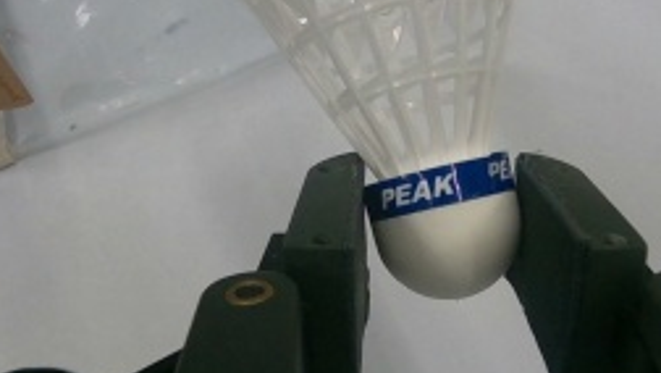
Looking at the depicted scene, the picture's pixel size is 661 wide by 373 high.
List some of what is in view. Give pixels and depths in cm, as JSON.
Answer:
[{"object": "shuttlecock", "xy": [423, 98], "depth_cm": 9.7}]

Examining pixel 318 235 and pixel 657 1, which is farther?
pixel 657 1

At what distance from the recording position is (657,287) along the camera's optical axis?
0.068 m

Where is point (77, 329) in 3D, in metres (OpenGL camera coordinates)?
(-0.089, -0.051, -0.212)

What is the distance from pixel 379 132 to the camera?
99 mm

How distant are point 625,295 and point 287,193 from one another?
163 mm

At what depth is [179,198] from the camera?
23.1 cm

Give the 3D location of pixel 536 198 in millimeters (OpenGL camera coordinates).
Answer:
(34, -2, -91)

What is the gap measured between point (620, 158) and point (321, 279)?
0.179m

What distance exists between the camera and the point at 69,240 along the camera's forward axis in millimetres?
229

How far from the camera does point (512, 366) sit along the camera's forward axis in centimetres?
18.4

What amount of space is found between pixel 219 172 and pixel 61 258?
0.216 feet

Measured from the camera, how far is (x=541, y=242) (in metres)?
0.088

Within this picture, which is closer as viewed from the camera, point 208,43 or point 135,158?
point 135,158

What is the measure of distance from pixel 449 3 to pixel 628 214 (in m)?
0.147

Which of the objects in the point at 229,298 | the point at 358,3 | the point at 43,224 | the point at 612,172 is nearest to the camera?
the point at 229,298

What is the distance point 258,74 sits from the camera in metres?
0.255

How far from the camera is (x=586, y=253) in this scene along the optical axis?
0.073 m
